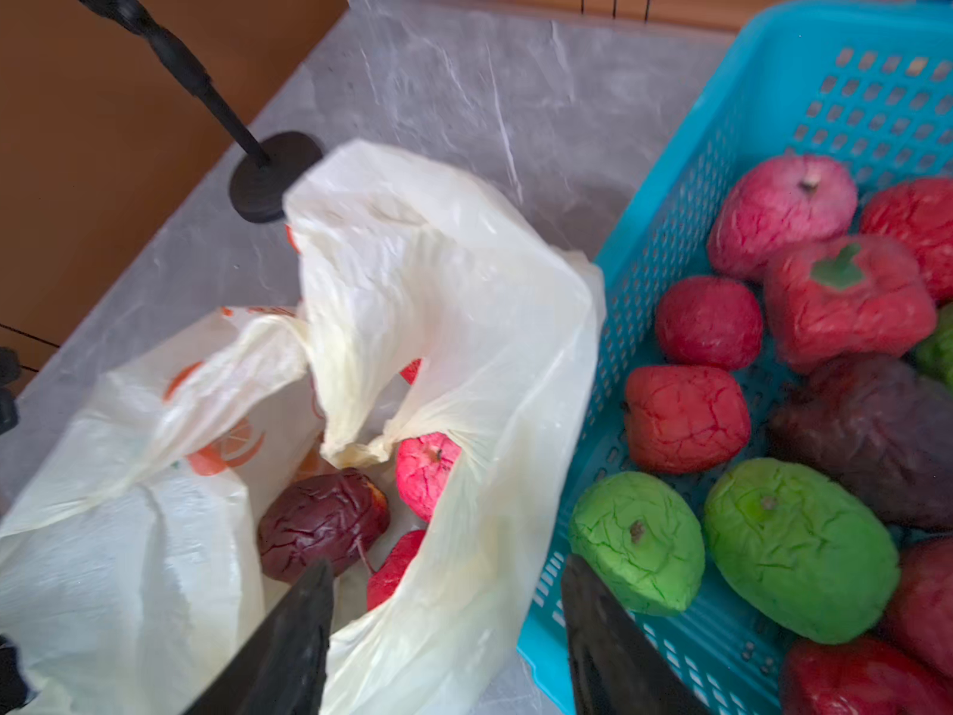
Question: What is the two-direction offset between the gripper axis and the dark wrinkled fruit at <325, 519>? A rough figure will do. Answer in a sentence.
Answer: It's 73 mm to the left and 99 mm down in the gripper's frame.

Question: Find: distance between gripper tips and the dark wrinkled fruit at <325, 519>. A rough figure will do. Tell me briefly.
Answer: Around 162 mm, I'd say.

